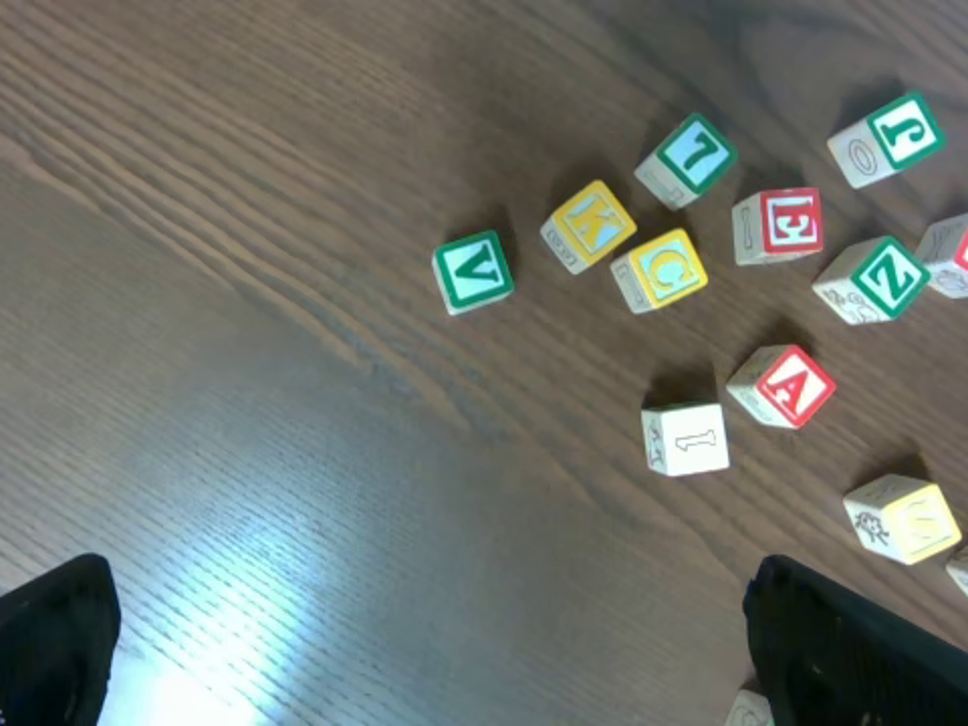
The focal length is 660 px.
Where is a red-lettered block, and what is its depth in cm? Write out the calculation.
Location: (781, 386)
Edge pixels: (751, 359), (812, 415)
Size in pixels = √((812 - 751)² + (415 - 359)²) = 83 px
Physical size ≈ 3.7 cm
Depth = focal length · physical size / size in pixels = 660 · 3.7 / 83 = 29.4 cm
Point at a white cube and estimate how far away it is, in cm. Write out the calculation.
Location: (684, 426)
Edge pixels: (647, 445), (725, 434)
Size in pixels = √((725 - 647)² + (445 - 434)²) = 79 px
Physical size ≈ 3.5 cm
Depth = focal length · physical size / size in pixels = 660 · 3.5 / 79 = 29.2 cm
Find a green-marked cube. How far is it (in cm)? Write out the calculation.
Location: (472, 273)
Edge pixels: (438, 284), (505, 261)
Size in pixels = √((505 - 438)² + (284 - 261)²) = 71 px
Physical size ≈ 3.3 cm
Depth = focal length · physical size / size in pixels = 660 · 3.3 / 71 = 30.7 cm
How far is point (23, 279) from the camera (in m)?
0.328
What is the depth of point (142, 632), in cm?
32.7
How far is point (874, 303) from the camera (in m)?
0.307
